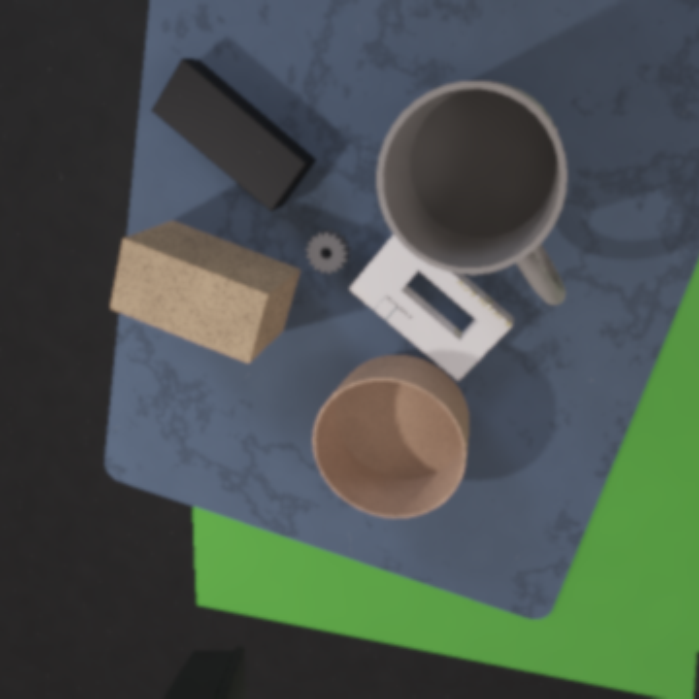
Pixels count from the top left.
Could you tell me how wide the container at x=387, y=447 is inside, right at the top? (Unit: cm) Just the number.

9

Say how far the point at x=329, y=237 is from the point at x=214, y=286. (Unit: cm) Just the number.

7

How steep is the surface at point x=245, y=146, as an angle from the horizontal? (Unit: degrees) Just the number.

0

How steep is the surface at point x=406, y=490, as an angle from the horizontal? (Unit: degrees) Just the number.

87

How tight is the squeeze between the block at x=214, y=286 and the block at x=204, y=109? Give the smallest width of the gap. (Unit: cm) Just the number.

3

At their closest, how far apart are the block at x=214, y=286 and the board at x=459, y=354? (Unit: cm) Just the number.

4

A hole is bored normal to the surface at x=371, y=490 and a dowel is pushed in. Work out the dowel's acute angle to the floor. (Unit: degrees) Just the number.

3

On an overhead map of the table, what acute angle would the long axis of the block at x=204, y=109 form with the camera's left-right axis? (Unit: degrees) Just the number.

38

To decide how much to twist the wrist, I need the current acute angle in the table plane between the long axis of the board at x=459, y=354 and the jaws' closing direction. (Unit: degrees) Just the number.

39

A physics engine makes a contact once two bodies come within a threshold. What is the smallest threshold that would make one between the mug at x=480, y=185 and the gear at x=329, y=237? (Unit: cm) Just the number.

5

